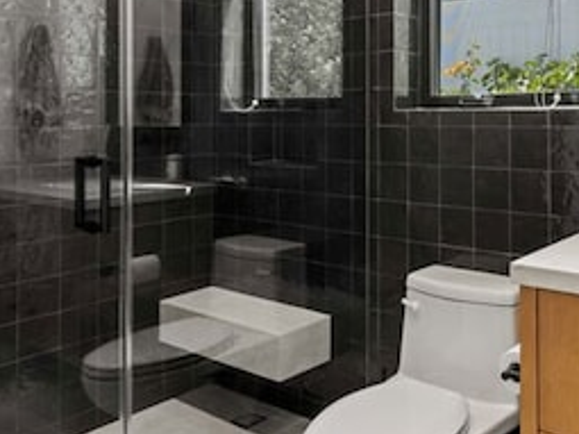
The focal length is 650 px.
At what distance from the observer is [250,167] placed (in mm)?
2233

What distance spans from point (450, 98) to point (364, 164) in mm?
414

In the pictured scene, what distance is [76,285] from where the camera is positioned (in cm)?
232

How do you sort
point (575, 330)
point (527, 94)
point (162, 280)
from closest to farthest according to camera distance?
point (575, 330) < point (527, 94) < point (162, 280)

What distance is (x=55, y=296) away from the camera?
2359mm

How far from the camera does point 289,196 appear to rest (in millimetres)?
2299

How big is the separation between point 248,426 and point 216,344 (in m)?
0.29

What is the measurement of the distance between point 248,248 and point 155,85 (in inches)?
24.0

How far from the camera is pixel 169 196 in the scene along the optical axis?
2.15 meters

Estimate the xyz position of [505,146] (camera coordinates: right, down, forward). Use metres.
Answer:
(0.66, -0.21, 1.90)

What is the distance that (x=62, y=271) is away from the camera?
233 centimetres

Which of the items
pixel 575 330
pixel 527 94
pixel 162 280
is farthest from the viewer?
pixel 162 280

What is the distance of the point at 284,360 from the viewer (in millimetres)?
2344

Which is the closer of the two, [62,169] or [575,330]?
[575,330]

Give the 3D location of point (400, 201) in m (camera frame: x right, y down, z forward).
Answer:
(0.39, -0.06, 2.23)

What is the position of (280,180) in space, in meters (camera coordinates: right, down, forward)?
(-0.02, -0.13, 2.28)

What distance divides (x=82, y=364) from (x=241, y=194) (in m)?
0.75

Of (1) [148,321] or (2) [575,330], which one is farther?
(1) [148,321]

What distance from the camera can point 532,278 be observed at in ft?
4.22

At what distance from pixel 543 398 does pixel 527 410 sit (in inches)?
1.9

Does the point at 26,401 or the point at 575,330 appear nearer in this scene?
the point at 575,330

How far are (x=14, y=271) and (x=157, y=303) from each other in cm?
47

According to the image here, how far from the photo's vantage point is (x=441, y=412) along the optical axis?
64.8 inches
